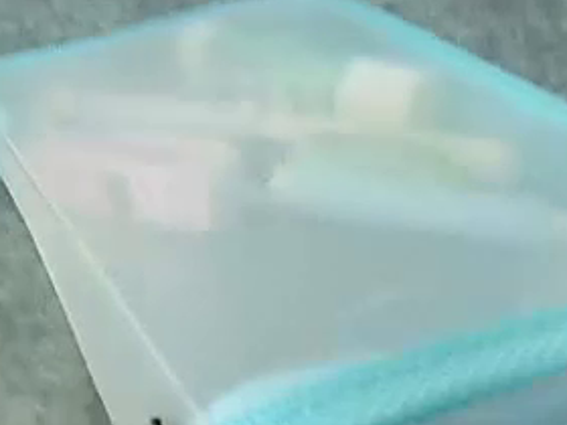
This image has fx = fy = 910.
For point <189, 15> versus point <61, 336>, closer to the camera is point <61, 336>.
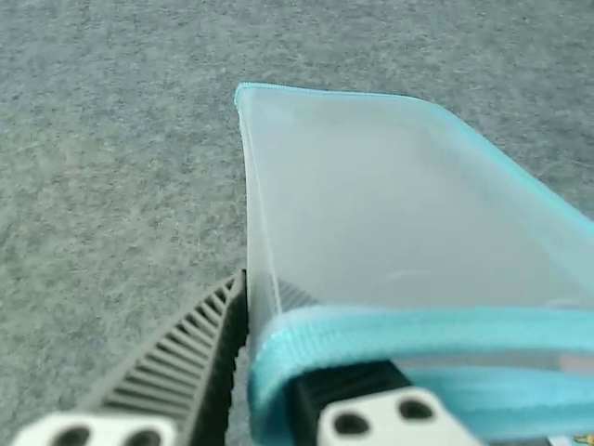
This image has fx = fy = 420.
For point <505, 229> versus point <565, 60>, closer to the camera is point <505, 229>.
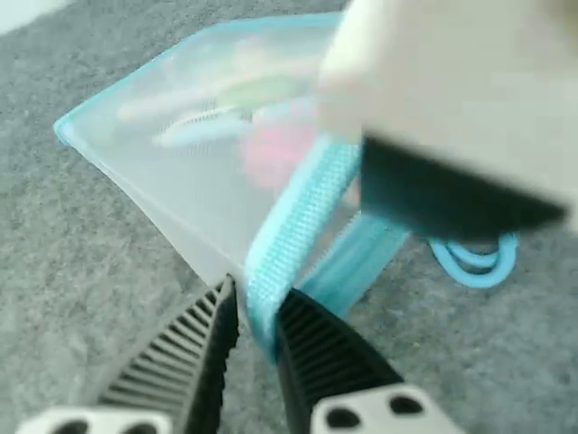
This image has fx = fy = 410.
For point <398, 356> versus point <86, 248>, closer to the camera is point <398, 356>.
